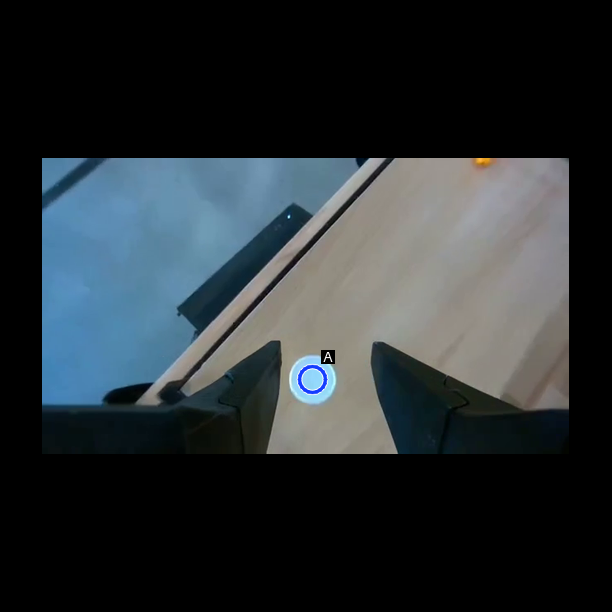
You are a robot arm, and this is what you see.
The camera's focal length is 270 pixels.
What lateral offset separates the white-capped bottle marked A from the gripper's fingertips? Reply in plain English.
To line the gripper up with the white-capped bottle marked A, it needs to move 7 millimetres left.
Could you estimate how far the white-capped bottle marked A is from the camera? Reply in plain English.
The white-capped bottle marked A sits 150 millimetres from the camera.
